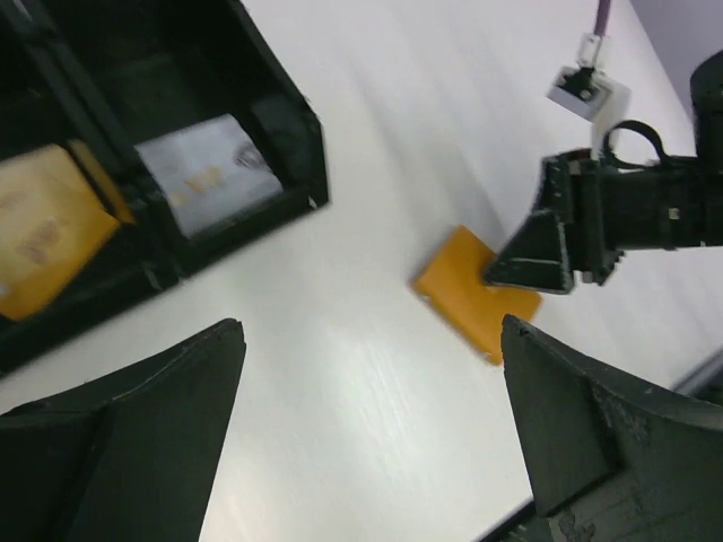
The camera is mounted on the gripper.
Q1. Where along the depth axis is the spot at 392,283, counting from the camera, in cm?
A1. Maybe 37.0 centimetres.

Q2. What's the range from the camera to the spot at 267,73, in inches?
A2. 11.6 inches.

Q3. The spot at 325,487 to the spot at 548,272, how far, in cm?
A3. 22.7 centimetres

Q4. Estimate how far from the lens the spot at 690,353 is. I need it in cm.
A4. It's about 49.4 centimetres away.

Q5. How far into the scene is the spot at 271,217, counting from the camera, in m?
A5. 0.305 metres from the camera.

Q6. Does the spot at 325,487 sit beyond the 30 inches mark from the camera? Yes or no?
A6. no

